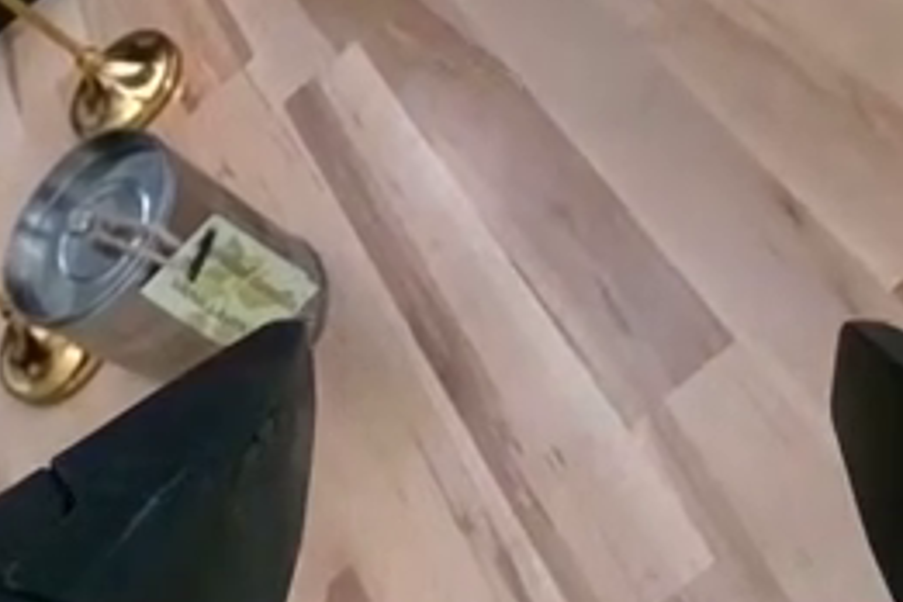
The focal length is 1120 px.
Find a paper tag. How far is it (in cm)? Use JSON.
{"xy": [247, 288], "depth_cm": 37.8}
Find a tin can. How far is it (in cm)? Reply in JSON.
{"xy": [157, 268], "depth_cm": 36.2}
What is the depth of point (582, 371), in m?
0.368
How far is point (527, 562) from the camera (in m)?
0.345
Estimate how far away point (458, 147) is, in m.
0.444
